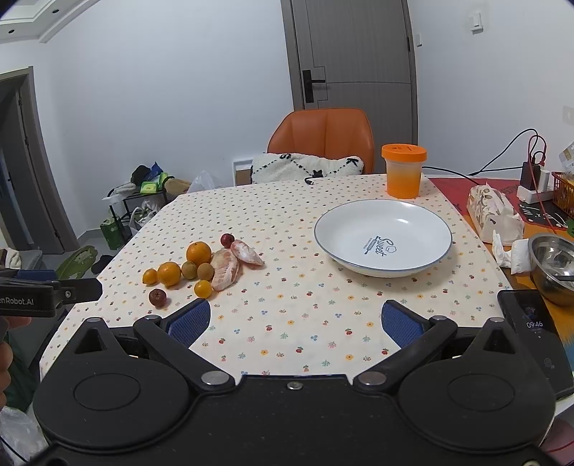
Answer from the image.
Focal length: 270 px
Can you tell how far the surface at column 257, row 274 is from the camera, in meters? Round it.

It's 0.38 meters away.

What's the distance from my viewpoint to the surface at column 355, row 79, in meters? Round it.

I'd say 1.56 meters.

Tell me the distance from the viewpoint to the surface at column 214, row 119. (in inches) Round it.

About 68 inches from the camera.

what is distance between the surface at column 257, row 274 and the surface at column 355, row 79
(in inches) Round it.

It's about 66 inches.

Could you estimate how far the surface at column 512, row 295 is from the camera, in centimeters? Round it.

The surface at column 512, row 295 sits about 25 centimeters away.

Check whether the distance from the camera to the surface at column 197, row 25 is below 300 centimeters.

Yes

